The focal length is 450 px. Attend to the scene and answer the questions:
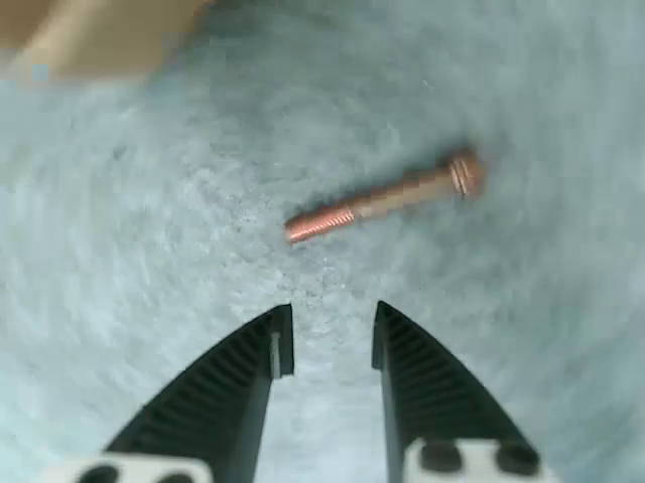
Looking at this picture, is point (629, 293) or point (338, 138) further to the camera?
point (629, 293)

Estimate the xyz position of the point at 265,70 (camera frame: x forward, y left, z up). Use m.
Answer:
(0.162, 0.020, 0.061)

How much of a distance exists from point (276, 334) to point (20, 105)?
0.442ft

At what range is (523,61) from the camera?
0.159m

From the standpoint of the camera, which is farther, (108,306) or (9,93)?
(108,306)

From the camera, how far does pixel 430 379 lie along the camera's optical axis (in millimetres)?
99

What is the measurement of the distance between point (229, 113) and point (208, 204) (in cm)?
3.7

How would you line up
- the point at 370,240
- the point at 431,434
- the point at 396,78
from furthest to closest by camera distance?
the point at 370,240
the point at 396,78
the point at 431,434

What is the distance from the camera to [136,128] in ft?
0.561

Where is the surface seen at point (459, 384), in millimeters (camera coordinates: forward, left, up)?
(97, -29, -30)

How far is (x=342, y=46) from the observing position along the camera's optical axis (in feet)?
0.521

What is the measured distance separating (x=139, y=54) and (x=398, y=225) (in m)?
0.108

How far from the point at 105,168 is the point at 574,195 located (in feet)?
0.595

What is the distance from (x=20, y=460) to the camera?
0.234m

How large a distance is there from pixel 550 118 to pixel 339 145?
7.7 centimetres

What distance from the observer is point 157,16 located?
0.125m

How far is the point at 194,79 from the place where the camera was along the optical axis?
0.539 ft

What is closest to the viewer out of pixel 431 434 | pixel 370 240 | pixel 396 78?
pixel 431 434

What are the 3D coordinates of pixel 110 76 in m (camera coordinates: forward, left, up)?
(0.133, 0.061, 0.048)

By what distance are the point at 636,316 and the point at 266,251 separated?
15.9 cm

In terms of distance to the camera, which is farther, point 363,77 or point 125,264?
point 125,264

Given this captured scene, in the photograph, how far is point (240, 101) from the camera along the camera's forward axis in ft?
0.545

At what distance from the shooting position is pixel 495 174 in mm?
173
